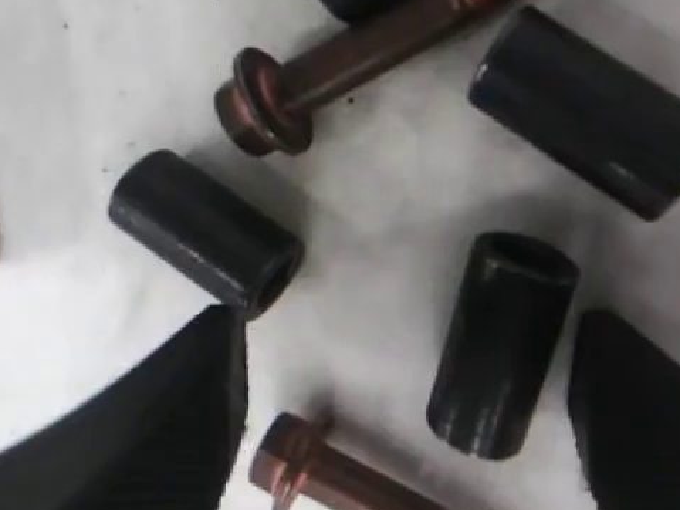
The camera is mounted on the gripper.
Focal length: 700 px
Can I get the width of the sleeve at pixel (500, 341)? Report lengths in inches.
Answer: 0.7 inches
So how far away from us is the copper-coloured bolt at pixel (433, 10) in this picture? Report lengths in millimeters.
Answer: 113 millimeters
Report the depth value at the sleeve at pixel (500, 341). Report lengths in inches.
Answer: 4.5 inches
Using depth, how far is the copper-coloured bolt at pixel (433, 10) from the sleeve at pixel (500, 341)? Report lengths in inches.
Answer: 2.1 inches
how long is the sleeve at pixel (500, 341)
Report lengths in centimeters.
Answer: 3.8 centimeters
